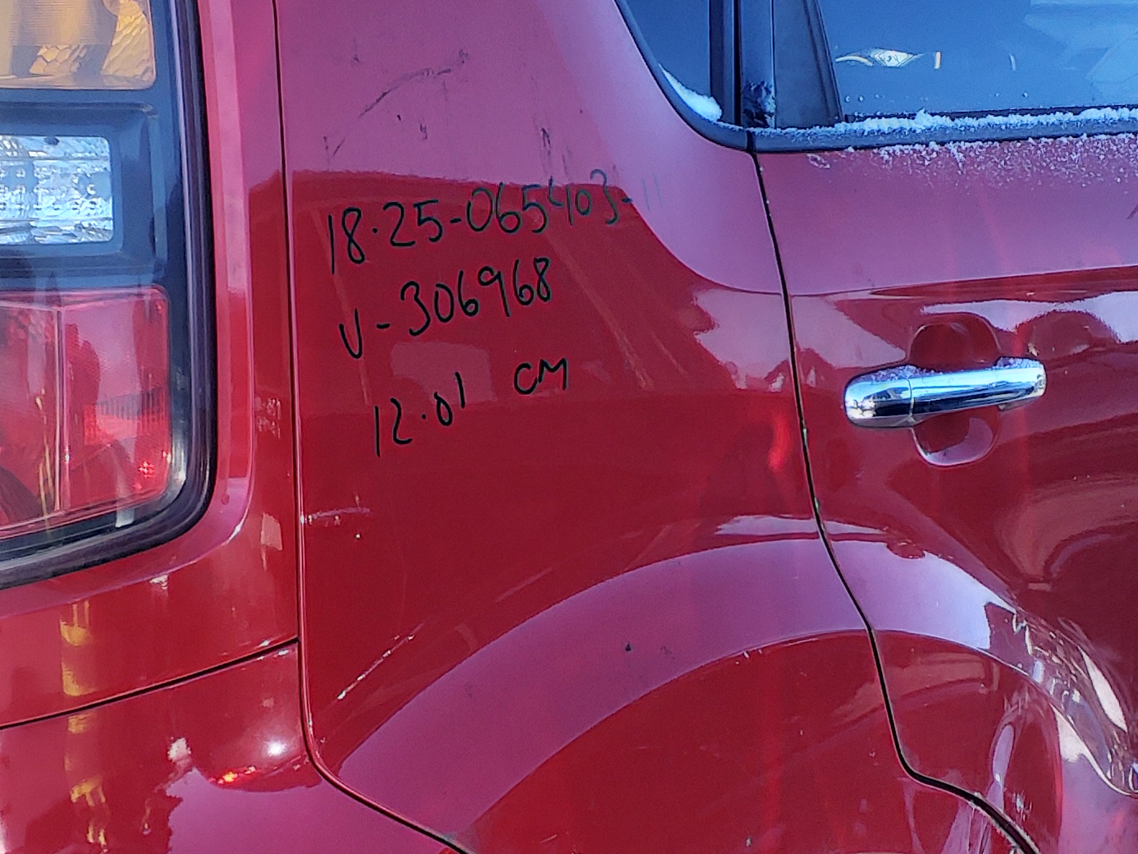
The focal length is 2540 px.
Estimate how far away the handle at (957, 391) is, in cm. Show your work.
Endpoints: (841, 399), (1045, 386)
Physical span ≈ 13.2 cm
Apparent span = √((1045 − 841)² + (399 − 386)²) = 204 px
Depth = focal length × physical span / apparent span = 2540 × 13.2 / 204 = 164.4 cm
